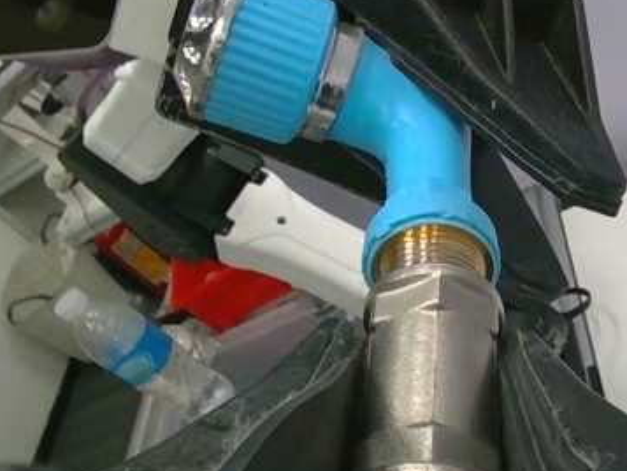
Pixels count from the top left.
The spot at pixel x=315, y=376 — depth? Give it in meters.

0.108

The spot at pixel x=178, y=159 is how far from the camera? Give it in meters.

0.552

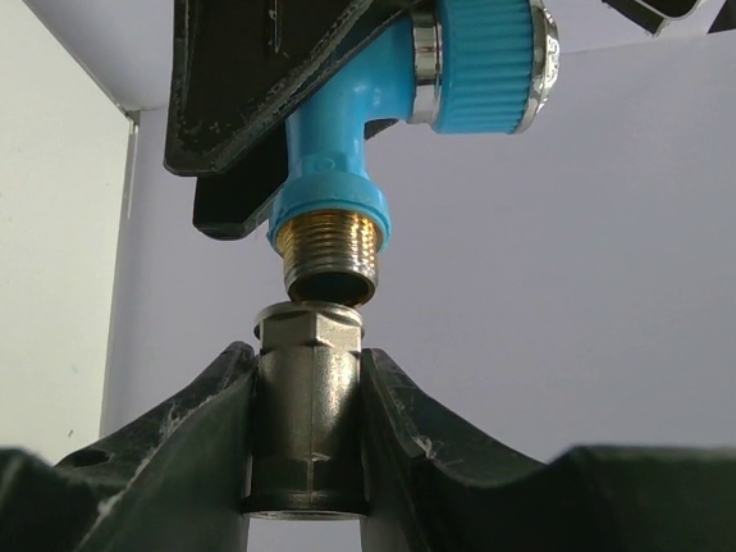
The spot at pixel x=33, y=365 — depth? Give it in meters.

0.631

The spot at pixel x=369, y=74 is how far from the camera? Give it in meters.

0.138

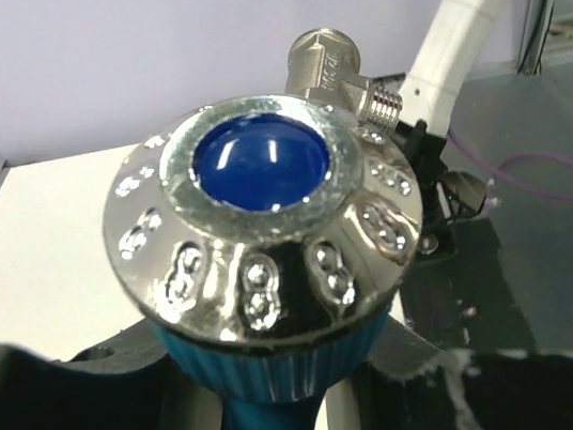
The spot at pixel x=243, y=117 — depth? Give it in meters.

0.070

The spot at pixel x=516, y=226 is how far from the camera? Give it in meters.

0.592

